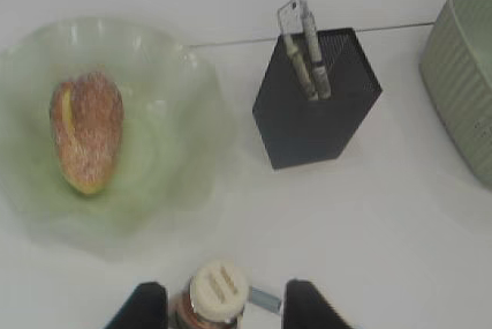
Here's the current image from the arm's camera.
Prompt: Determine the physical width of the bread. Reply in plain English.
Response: Side to side, the width of the bread is about 5.6 cm.

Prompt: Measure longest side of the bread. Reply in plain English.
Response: The actual length of the bread is close to 10.0 cm.

